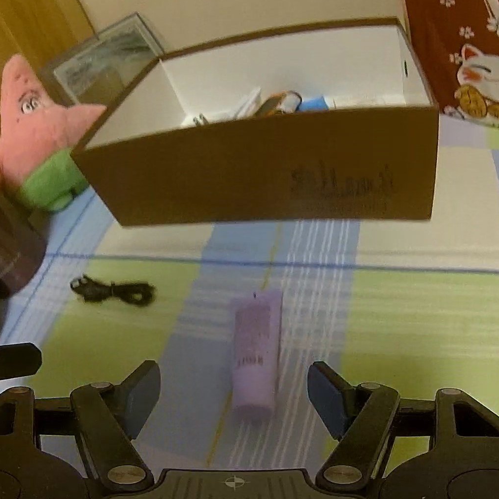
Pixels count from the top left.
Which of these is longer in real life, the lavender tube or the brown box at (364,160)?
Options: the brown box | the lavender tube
the brown box
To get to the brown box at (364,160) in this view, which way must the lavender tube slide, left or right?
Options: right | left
right
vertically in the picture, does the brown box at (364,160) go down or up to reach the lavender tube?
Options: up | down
down
